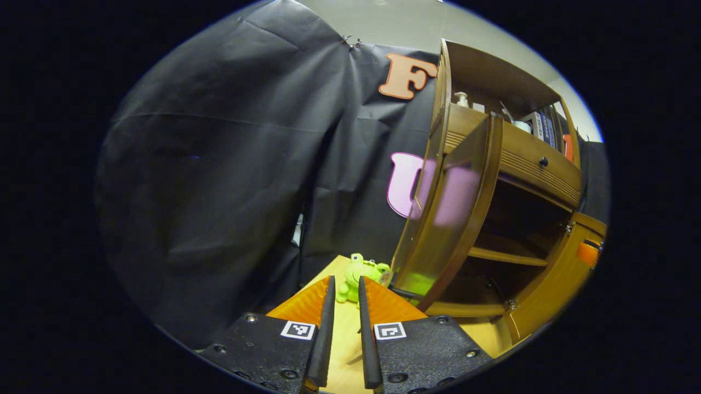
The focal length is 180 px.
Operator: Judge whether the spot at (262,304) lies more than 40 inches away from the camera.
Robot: No.
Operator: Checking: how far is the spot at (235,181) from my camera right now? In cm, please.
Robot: 36 centimeters.
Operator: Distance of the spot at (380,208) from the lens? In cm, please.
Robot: 75 centimeters.
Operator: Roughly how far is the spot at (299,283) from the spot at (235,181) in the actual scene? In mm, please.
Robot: 649 millimeters.
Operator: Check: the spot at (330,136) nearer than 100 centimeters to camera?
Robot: Yes.
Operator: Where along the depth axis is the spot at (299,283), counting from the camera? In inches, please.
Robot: 29 inches.
